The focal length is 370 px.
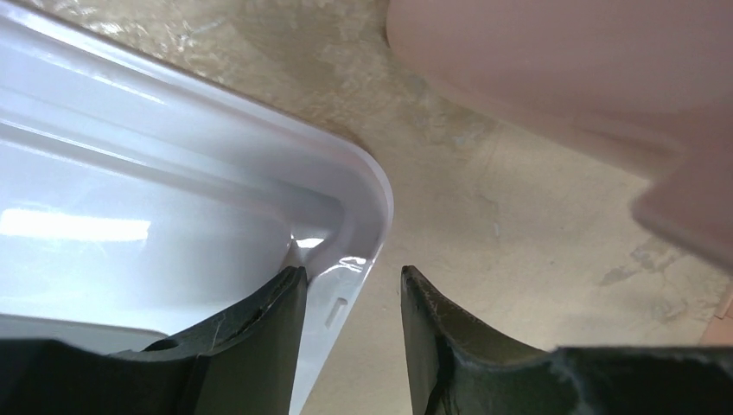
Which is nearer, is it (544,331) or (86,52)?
(86,52)

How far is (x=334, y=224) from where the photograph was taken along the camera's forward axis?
159 mm

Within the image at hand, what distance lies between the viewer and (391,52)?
142mm

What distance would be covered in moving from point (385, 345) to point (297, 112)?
0.433 feet

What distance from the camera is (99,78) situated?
0.111m

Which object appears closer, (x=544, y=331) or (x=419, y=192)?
(x=419, y=192)

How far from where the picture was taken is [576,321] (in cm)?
25.4

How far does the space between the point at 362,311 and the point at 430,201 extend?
66mm

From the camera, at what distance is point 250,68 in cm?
12.8

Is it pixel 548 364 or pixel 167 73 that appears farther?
pixel 167 73

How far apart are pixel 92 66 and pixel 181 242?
6.4cm

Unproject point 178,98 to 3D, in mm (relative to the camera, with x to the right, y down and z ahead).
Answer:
(-63, -37, 120)

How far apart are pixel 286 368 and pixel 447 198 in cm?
10.5

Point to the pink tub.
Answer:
(562, 68)

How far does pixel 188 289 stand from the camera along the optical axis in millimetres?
147

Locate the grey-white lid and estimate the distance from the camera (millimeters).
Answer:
[173,173], 130 millimeters

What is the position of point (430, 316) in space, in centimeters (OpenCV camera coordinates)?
(1.4, 2.6, 9.0)

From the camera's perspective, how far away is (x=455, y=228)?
18.6 centimetres

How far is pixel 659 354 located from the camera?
0.033 m
